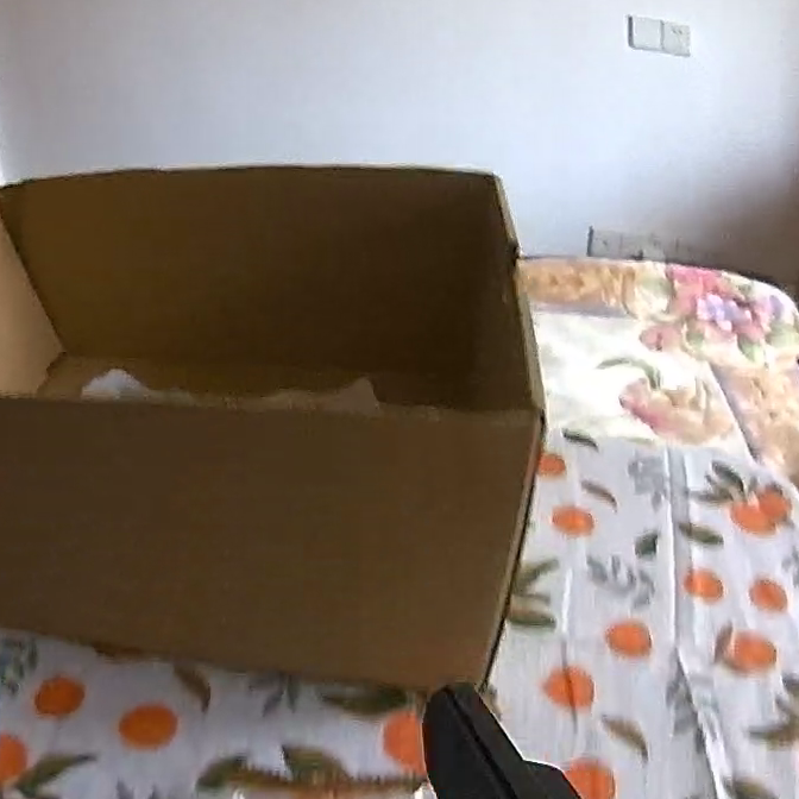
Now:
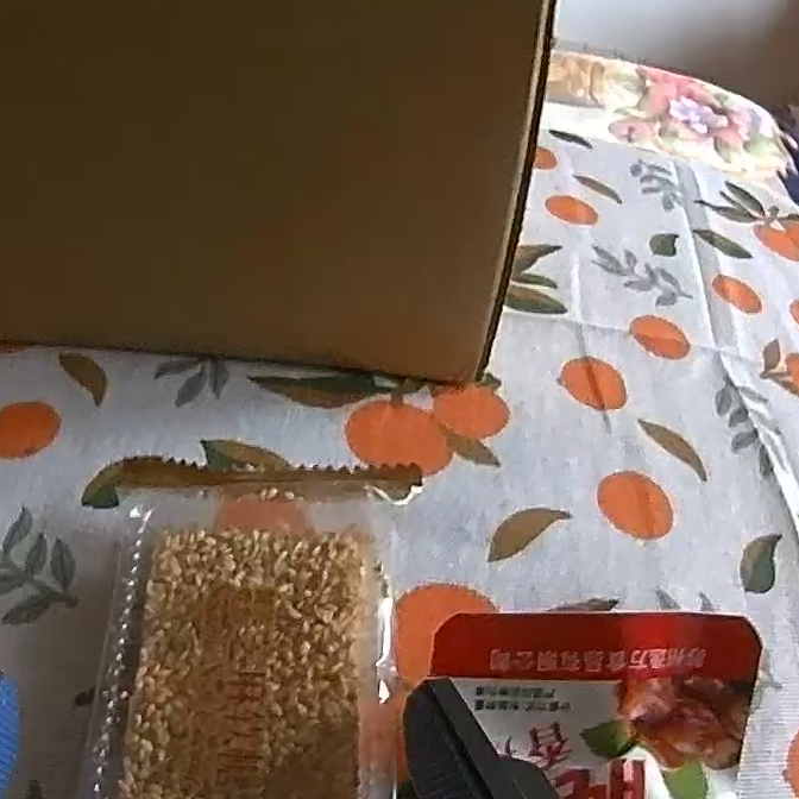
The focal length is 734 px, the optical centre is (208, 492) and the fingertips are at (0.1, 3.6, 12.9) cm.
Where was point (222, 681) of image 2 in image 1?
out of view
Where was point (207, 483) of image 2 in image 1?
[286, 787]
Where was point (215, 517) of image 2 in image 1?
out of view
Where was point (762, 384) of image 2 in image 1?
[710, 669]
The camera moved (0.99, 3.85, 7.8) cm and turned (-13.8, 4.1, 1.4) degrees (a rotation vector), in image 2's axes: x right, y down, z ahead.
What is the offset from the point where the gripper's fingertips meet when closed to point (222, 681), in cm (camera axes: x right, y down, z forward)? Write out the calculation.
Same point in image 1: out of view, so can't triangulate
Depth ≈ 11.5 cm
Right of the camera = (x − centre x) × depth / focal length = (222 − 208) × 11.5 / 734 = 0.2 cm
Down from the camera = (y − centre y) × depth / focal length = (681 − 492) × 11.5 / 734 = 3.0 cm
From the fingertips = (right, down, depth) − fingertips = (0.2, 3.0, 11.5) − (0.1, 3.6, 12.9) = (0.1, -0.6, -1.4) cm
If I closed now, would that point be between the fingertips? yes
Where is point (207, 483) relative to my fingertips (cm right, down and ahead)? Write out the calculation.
Same point in image 1: (286, 787)
Lens distortion: too large to triangulate
Depth ≈ 14.6 cm
Right of the camera = (x − centre x) × depth / focal length = (207 − 208) × 14.6 / 734 = 0.0 cm
Down from the camera = (y − centre y) × depth / focal length = (483 − 492) × 14.6 / 734 = -0.2 cm
From the fingertips = (right, down, depth) − fingertips = (0.0, -0.2, 14.6) − (0.1, 3.6, 12.9) = (-0.1, -3.8, 1.7) cm
If I closed now, would that point be between the fingertips? no
